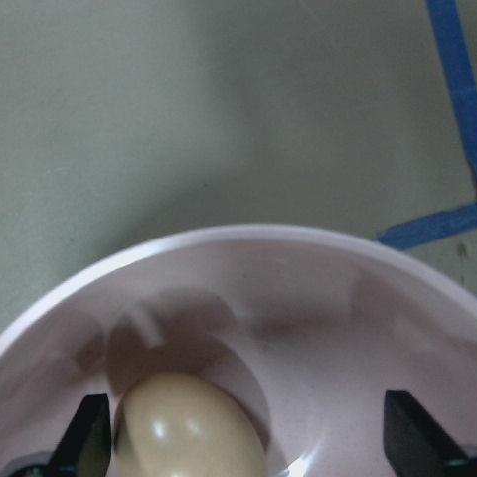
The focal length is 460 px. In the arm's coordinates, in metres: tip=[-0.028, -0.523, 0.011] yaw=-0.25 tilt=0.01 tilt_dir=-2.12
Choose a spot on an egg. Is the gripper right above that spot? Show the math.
Egg: at (191, 426)
Going straight down, the gripper lands at: (243, 405)
Gap right in the picture ≈ -0.017 m
Gap up in the picture ≈ 0.004 m
Picture right, in the arm's axes = (cos(yaw), sin(yaw)) = (cos(-0.25), sin(-0.25)) = (0.969, -0.247)
Picture up, in the arm's axes = (-sin(yaw), cos(yaw)) = (0.247, 0.969)
Move = gap right × picture right + gap up × picture up = -0.017 × (0.969, -0.247) + 0.004 × (0.247, 0.969) = (-0.015, 0.008) m
Goal = tip + move = (-0.028, -0.523) + (-0.015, 0.008) = (-0.043, -0.515) m
Length of the move = √((-0.015)² + 0.008²) = 0.017 m
Lined up (within 0.02 m)? 0.017 < 0.02, so yes
